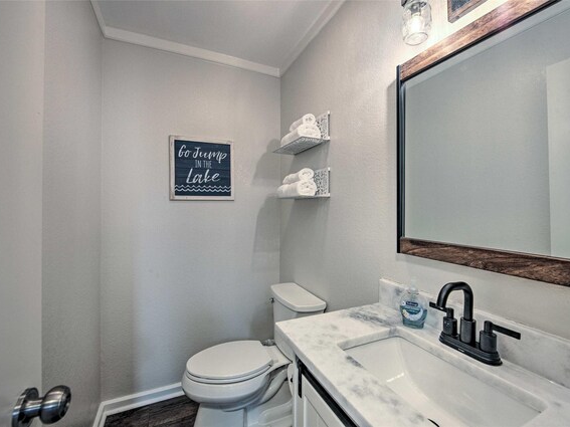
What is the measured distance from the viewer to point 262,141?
204 centimetres

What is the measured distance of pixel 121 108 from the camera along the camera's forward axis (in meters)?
1.63

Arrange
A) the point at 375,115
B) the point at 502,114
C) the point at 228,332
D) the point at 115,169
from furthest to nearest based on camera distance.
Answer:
the point at 228,332, the point at 115,169, the point at 375,115, the point at 502,114

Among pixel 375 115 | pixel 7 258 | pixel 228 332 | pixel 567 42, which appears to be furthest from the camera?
pixel 228 332

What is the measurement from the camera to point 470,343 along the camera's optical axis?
0.72 meters

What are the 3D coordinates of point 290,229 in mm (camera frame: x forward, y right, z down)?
(1916, 39, 123)

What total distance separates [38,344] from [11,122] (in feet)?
1.60

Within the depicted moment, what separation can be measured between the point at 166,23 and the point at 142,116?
0.59 meters

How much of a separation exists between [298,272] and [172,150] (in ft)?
4.07

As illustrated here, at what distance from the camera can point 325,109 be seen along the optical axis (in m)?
1.52

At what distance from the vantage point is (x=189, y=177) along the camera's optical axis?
1.79 m

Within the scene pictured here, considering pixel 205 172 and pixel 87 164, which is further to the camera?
pixel 205 172

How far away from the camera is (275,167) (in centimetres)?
209

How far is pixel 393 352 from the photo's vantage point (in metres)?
0.86

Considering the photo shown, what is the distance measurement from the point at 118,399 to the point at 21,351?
5.30 ft

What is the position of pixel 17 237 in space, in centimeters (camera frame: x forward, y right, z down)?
(46, -50, 5)

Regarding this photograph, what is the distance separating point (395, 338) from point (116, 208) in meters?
1.73

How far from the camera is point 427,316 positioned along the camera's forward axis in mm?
898

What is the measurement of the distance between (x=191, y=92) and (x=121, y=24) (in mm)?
535

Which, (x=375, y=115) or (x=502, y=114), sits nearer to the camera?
(x=502, y=114)

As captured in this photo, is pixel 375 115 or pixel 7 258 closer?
pixel 7 258

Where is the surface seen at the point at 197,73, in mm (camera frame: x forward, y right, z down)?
(1829, -644, -1029)

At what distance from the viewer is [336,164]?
4.65ft
